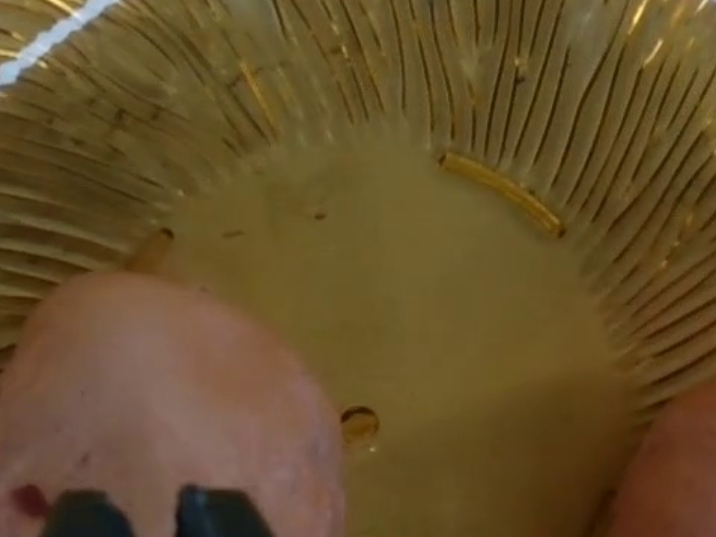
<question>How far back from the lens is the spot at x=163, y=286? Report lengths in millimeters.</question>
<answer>about 196 millimeters</answer>
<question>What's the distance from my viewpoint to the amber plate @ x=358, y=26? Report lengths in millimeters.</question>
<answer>about 232 millimeters</answer>
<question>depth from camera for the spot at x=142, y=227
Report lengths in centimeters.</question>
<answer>about 23.2 centimeters</answer>
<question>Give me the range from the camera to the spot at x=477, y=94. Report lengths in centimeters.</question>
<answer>about 24.1 centimeters</answer>
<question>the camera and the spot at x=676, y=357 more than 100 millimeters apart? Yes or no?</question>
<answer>yes</answer>
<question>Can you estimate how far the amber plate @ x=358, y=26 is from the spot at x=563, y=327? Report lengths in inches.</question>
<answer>about 2.7 inches</answer>
